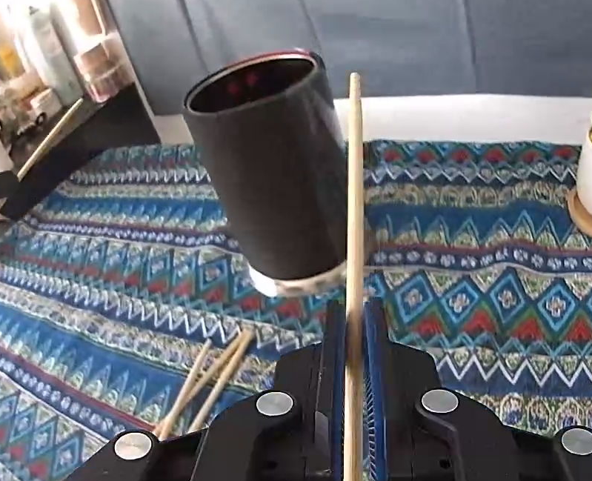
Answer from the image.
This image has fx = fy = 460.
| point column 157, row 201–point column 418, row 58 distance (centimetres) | 36.9 |
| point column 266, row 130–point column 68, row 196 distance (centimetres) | 49.8 |
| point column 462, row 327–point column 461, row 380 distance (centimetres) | 4.2 |
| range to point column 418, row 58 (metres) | 0.509 |
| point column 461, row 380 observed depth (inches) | 10.4 |
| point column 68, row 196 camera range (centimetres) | 64.6 |
